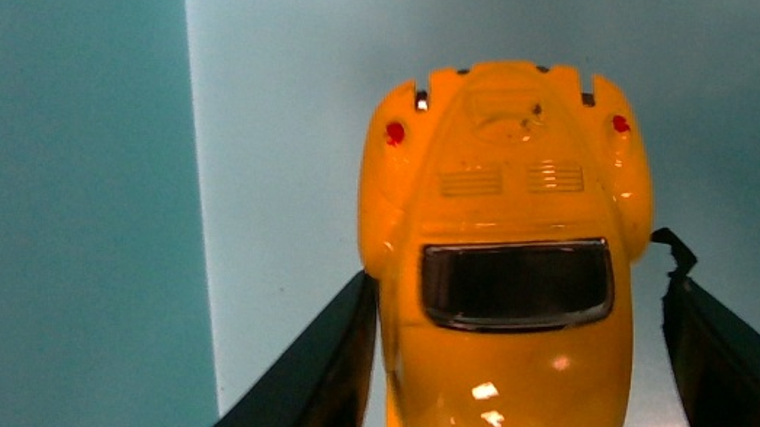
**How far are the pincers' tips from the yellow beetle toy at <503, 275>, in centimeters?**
2.3cm

